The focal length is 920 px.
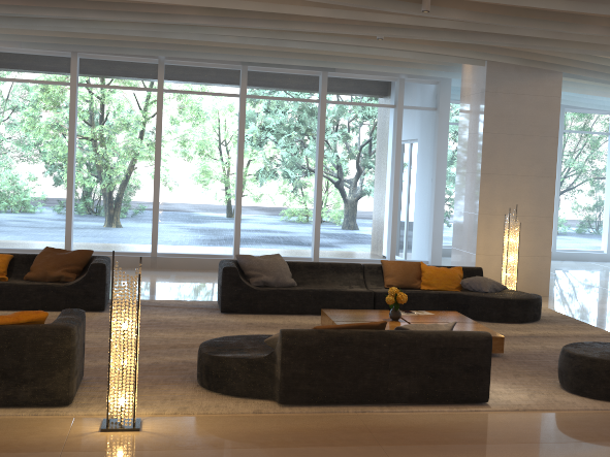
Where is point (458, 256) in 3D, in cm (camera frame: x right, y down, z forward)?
(251, 45, 1477)

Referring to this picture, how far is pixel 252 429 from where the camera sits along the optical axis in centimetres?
633

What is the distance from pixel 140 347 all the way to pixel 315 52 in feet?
23.8

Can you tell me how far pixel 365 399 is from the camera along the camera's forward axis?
22.8ft

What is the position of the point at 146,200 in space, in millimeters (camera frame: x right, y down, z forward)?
(-2678, -474, 15815)

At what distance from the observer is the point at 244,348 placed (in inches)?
296

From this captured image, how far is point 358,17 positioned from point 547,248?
567 centimetres

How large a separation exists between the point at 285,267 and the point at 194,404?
4.97 meters

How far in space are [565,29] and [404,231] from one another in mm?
6916

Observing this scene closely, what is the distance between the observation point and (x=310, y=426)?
6.44m

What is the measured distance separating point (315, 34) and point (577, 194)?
10913 millimetres

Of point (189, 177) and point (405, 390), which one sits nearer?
point (405, 390)

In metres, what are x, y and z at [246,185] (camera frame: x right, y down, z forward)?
(-1.01, -0.75, 16.03)

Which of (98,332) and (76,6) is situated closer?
(98,332)

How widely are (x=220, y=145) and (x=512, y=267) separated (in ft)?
18.7

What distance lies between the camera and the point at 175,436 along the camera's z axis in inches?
241

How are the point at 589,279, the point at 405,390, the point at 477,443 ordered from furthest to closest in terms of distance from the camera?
the point at 589,279
the point at 405,390
the point at 477,443

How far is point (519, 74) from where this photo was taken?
544 inches

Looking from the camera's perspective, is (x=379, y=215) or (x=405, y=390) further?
(x=379, y=215)

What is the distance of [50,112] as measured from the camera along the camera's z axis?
15.5m

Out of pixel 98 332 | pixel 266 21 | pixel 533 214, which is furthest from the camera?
pixel 533 214

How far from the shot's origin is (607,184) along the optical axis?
69.0 feet

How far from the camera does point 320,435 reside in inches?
245
